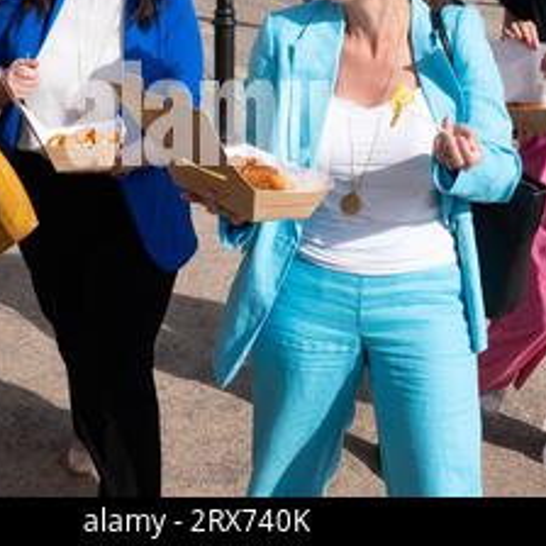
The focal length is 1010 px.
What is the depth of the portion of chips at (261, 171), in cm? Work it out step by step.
Opposite edges: (232, 161), (290, 187)
True size: about 13.9 cm
Size in the image = sqrt((290 - 232)^2 + (187 - 161)^2) = 64 px
Depth = focal length * true size / size in the image = 1010 * 13.9 / 64 = 219.4 cm
